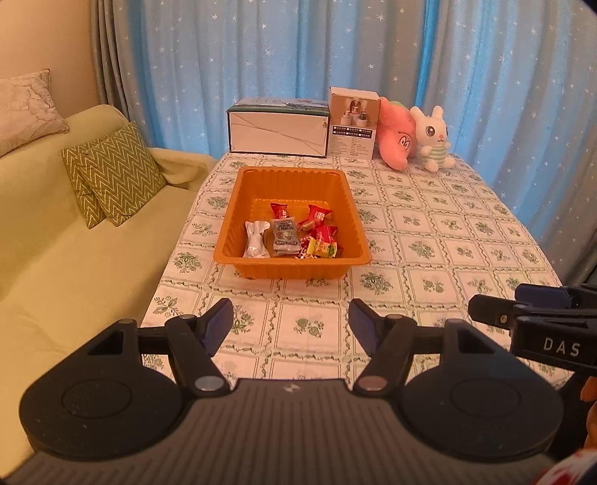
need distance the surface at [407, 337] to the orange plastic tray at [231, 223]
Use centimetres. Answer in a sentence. The distance separating the surface at [407, 337] and the orange plastic tray at [231, 223] is roughly 37.8 centimeters.
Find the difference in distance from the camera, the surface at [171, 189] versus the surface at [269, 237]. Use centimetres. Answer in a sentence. The surface at [171, 189] is more remote from the camera than the surface at [269, 237] by 75.0 centimeters.
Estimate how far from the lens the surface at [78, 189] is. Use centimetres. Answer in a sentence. Looking through the camera, the surface at [78, 189] is about 95.1 centimeters away.
